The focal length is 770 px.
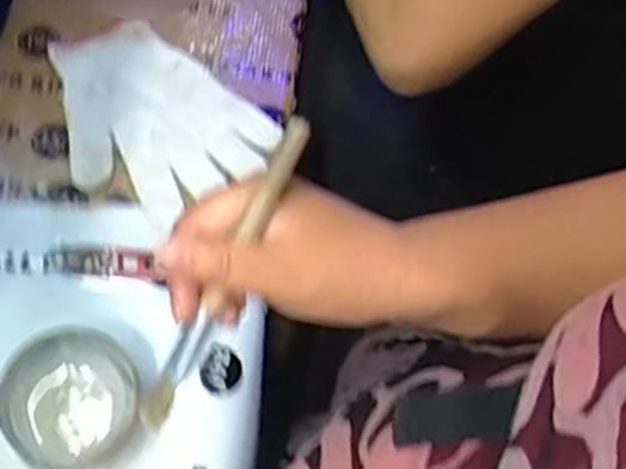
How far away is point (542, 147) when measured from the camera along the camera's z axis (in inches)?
29.36

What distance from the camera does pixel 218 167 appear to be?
597 millimetres

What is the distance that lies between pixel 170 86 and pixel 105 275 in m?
0.171

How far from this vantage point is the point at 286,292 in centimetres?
33.6

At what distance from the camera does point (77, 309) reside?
1.717ft

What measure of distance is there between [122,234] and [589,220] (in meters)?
0.327

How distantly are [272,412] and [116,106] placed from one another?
0.280 m

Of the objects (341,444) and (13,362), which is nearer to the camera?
(341,444)

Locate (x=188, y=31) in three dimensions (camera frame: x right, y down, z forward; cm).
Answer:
(-11.0, -17.9, 67.3)

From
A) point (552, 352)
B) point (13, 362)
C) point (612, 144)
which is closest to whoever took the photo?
point (552, 352)

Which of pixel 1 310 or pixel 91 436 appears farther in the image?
pixel 1 310

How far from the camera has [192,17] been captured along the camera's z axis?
2.200 ft

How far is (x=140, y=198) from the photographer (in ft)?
1.891

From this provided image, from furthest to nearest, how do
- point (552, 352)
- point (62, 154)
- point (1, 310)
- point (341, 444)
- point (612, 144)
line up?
point (612, 144) → point (62, 154) → point (1, 310) → point (341, 444) → point (552, 352)

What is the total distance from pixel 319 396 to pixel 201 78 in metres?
0.285

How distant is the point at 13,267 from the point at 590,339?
0.404 metres

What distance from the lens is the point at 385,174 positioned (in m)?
0.846

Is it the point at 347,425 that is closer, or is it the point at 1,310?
the point at 347,425

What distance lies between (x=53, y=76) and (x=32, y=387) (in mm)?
272

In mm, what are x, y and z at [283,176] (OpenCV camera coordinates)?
(-13, -26, 337)

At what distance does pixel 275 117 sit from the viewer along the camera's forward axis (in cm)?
63.1

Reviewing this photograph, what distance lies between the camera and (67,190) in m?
0.568

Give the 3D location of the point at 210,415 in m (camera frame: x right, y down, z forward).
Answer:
(-0.067, 0.119, 0.502)
